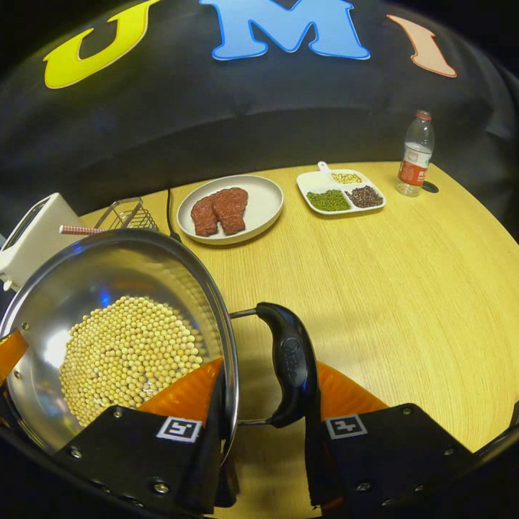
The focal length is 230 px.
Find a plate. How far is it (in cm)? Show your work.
Pixel: (264, 192)
Edge pixels: (176, 221), (283, 199)
Apparent span = sqrt((283 - 176)**2 + (221 - 199)**2) = 109 px
True span ~ 20.9 cm
Depth = focal length * true span / apparent span = 230 * 20.9 / 109 = 44.1 cm
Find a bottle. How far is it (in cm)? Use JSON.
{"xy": [421, 138], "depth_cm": 29.2}
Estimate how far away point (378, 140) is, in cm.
44.9
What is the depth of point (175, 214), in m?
0.459
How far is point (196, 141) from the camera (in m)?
0.435
